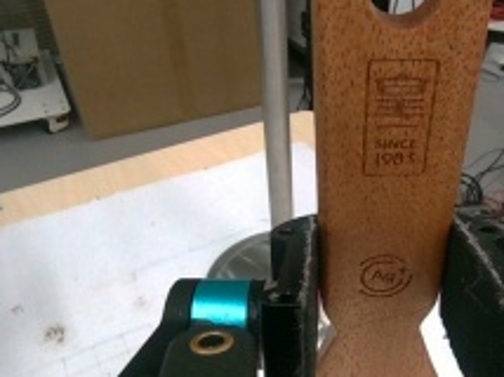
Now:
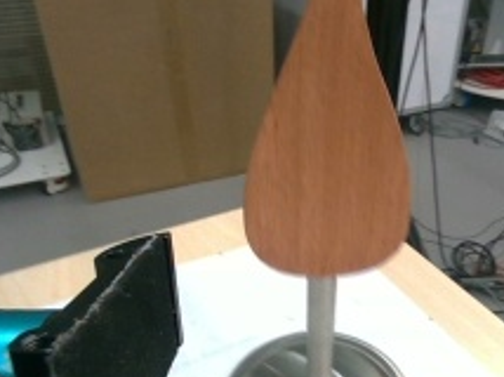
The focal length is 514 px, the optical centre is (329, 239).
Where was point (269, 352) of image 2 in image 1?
[246, 245]
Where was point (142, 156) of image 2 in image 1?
[139, 93]
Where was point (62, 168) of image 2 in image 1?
[62, 106]
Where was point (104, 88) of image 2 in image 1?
[99, 24]
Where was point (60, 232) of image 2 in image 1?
[64, 168]
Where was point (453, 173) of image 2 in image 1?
hidden
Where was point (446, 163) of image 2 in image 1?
hidden
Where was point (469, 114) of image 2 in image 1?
hidden
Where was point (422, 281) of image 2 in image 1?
hidden
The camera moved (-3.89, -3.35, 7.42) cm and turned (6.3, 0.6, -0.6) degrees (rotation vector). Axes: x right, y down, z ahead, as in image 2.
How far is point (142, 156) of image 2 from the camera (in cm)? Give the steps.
Same point in image 1: (139, 93)
Lens distortion: small
Without the rotation = (139, 93) rotated by (-6.3, -0.6, 0.6) degrees = (139, 150)
Parallax in y = 150 - 156 = -6 px, too small to triangulate
Estimated depth ≈ 184.2 cm
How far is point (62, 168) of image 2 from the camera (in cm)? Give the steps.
Same point in image 1: (62, 106)
Lens distortion: small
Without the rotation = (62, 106) rotated by (-6.3, -0.6, 0.6) degrees = (62, 162)
Parallax in y = 162 - 168 = -6 px, too small to triangulate
Estimated depth ≈ 186.2 cm
